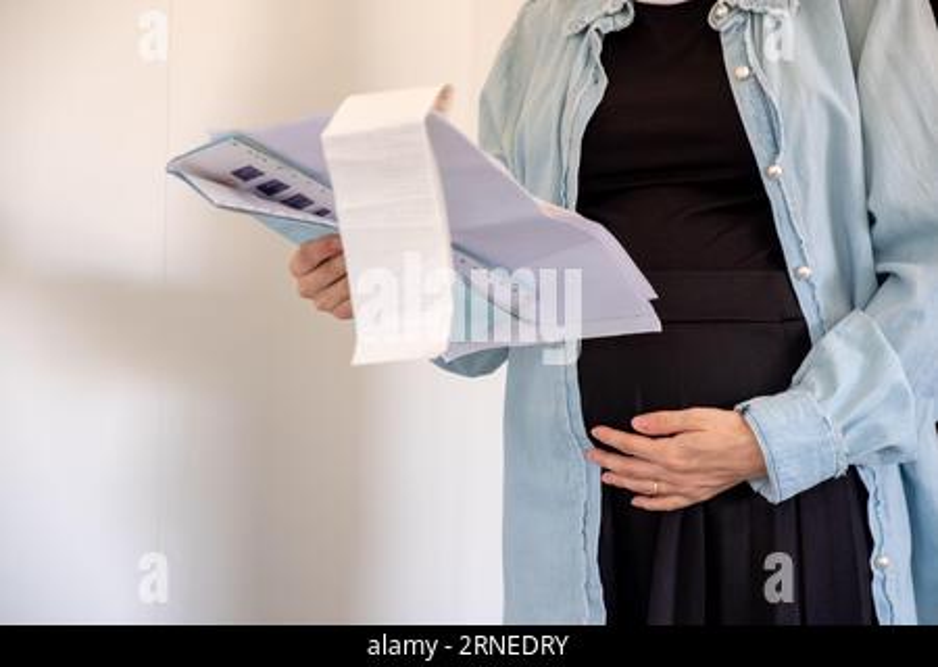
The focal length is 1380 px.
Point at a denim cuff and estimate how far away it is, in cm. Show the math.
Pixel: (795, 445)
Endpoints: (774, 397), (813, 486)
Apparent size = √((813 − 774)² + (486 − 397)²) = 97 px
Actual size ≈ 9.5 cm
Distance = focal length × actual size ÷ apparent size = 1380 × 9.5 ÷ 97 = 135.2 cm
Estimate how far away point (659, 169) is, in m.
1.474
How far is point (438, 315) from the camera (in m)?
1.132
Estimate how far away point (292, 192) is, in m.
1.298
